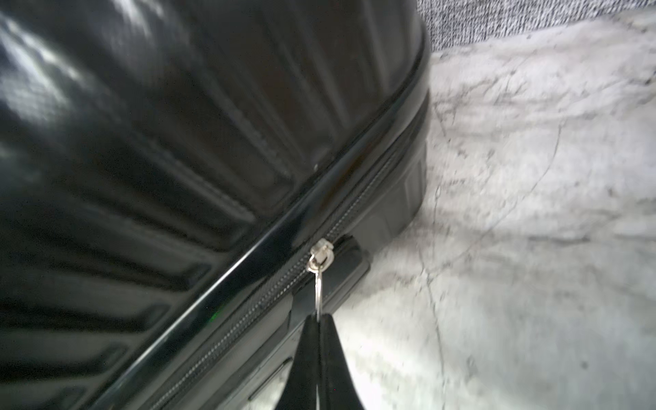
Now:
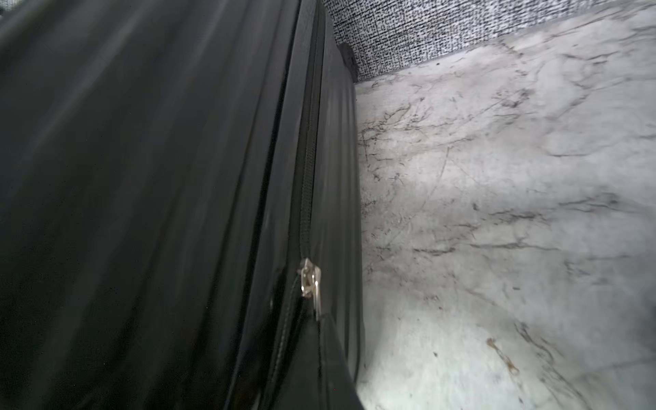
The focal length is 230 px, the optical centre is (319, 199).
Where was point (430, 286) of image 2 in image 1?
[561, 281]
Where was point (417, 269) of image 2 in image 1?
[538, 260]
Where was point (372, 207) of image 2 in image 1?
[460, 187]
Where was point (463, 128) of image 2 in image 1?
[577, 105]
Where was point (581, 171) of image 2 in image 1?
out of view
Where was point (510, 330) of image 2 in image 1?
out of view
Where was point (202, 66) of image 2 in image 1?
out of view
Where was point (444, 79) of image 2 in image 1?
[540, 53]
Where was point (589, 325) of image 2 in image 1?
out of view
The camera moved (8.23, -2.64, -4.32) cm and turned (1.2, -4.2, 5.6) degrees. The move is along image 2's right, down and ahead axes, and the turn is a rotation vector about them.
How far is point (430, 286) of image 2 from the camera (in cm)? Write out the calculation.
Same point in image 1: (561, 281)
Lens distortion: small
With the camera's turn undone = (561, 281) rotated by (-1.2, 4.2, -5.6) degrees = (610, 267)
Parallax in x = 610 - 430 = 180 px
Pixels from centre = 610 - 319 = 291 px
Depth = (focal length * move right - pixels from centre * move ahead) / parallax = (230 * 8.23 - 291 * (-4.32)) / 180 = (1892.9 - (-1257.12)) / 180 = 3150.02 / 180 = 17.5 cm
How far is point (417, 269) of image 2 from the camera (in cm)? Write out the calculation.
Same point in image 1: (538, 260)
Lens distortion: small
With the camera's turn undone = (538, 260) rotated by (-1.2, 4.2, -5.6) degrees = (580, 246)
Parallax in x = 580 - 417 = 163 px
Pixels from centre = 580 - 319 = 261 px
Depth = (focal length * move right - pixels from centre * move ahead) / parallax = (230 * 8.23 - 261 * (-4.32)) / 163 = (1892.9 - (-1127.52)) / 163 = 3020.42 / 163 = 18.5 cm
